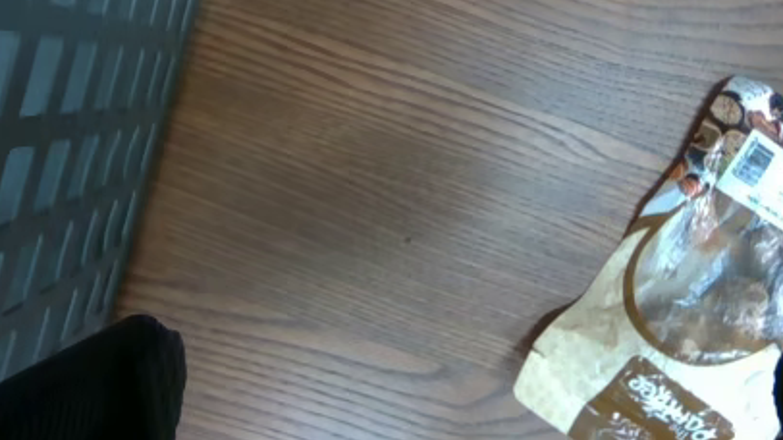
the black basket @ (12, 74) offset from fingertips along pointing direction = 10.8 cm.
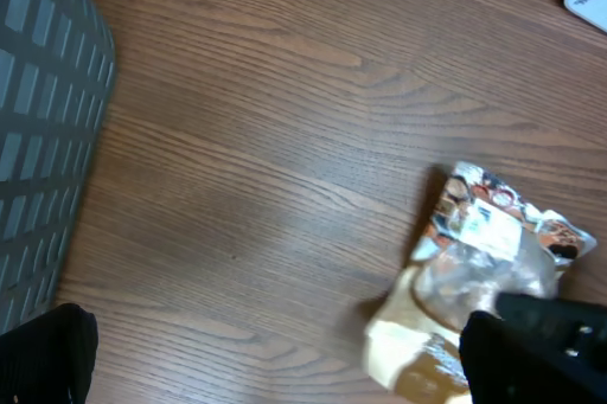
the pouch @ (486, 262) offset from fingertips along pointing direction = 21.2 cm.
